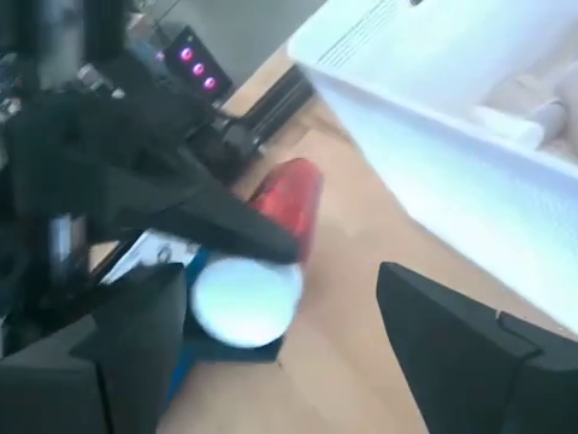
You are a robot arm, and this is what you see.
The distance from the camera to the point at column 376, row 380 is 34.0 cm.
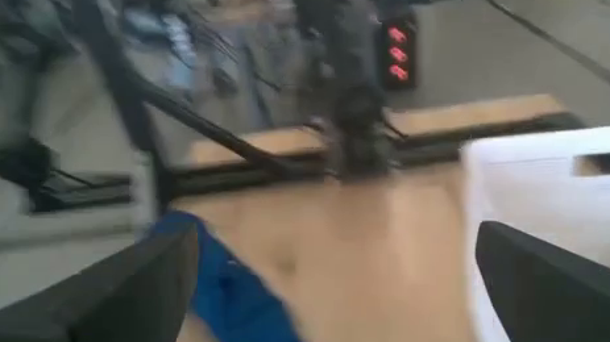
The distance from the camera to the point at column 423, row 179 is 71.6 cm.
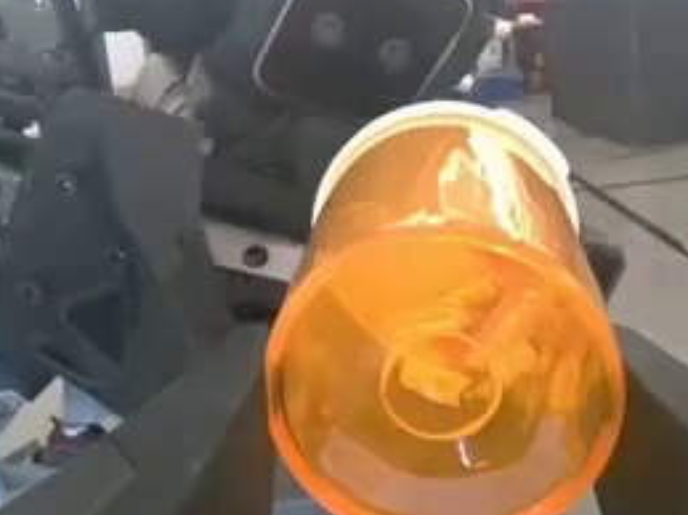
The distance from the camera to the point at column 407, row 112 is 12.9 cm.
